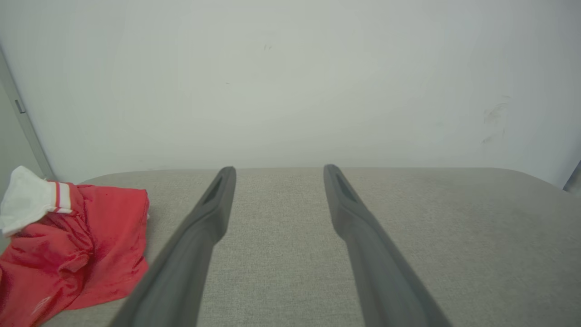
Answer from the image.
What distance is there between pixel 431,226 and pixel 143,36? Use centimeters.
71.3 centimeters
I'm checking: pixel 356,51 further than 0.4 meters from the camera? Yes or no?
Yes
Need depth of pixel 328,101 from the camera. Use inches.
24.6 inches
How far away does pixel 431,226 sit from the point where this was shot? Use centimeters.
32.7 centimeters
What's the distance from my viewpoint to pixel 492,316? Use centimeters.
21.3 centimeters
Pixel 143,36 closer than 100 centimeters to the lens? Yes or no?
Yes
